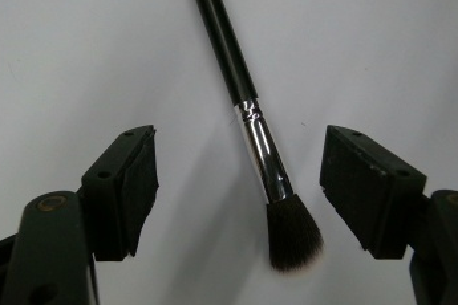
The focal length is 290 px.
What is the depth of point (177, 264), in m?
0.130
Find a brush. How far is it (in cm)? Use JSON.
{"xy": [260, 146], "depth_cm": 12.7}
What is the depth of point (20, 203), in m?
0.130
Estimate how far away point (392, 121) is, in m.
0.139
